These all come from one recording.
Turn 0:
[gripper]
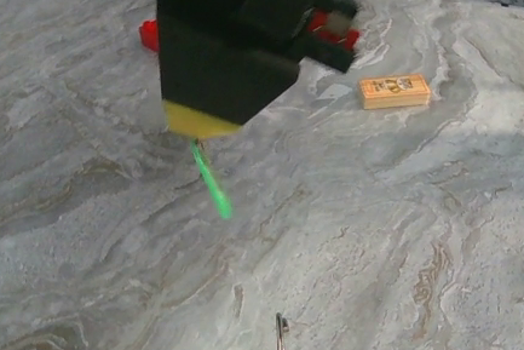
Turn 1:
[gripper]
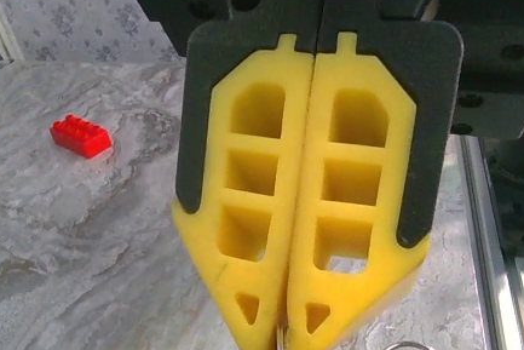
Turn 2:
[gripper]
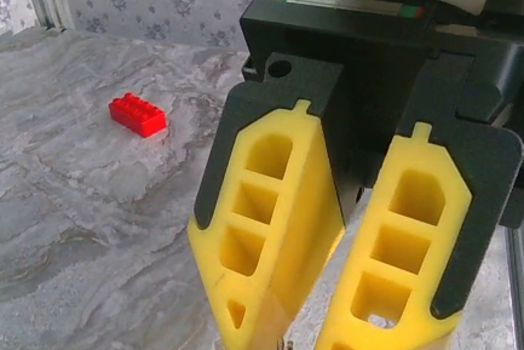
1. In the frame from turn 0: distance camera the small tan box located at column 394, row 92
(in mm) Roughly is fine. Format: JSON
{"result_mm": 425}
